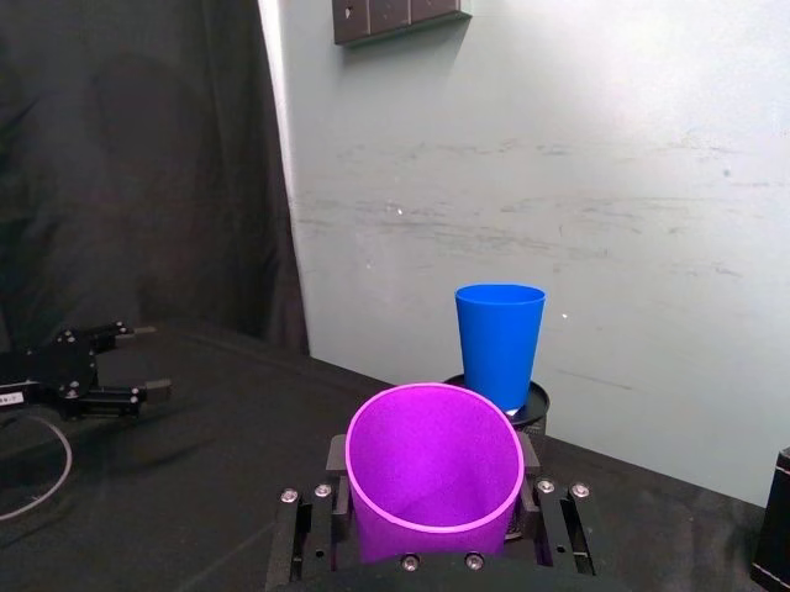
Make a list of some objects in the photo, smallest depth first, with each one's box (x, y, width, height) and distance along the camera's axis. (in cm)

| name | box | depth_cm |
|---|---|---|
| blue cup | [455, 284, 91, 128] | 32.1 |
| black mesh holder | [444, 374, 107, 82] | 33.1 |

